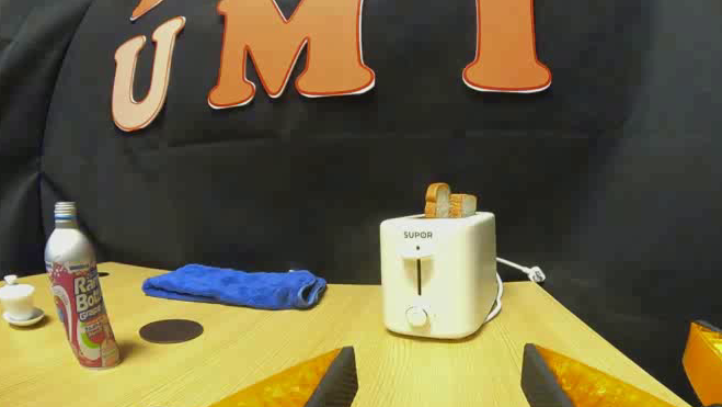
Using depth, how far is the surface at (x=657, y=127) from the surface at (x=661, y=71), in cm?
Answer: 12.8 cm
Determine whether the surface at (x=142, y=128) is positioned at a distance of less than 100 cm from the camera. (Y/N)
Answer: Y
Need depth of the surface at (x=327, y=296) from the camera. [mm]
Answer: 618 mm
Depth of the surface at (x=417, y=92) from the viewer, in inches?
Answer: 24.0 in
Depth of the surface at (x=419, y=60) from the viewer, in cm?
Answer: 59.9 cm
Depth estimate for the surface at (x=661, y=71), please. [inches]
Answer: 16.7 in
